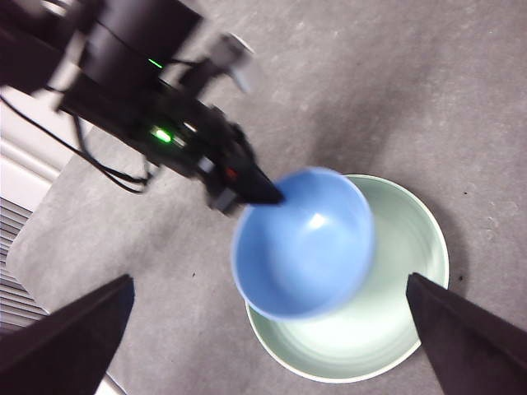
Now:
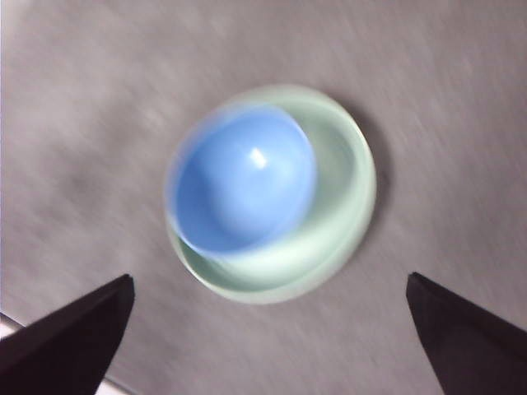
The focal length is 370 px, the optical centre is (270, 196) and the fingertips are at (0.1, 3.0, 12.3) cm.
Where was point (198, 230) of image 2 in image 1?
[253, 282]
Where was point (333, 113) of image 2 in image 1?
[408, 196]
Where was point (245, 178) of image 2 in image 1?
[305, 239]
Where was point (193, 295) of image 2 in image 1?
[255, 361]
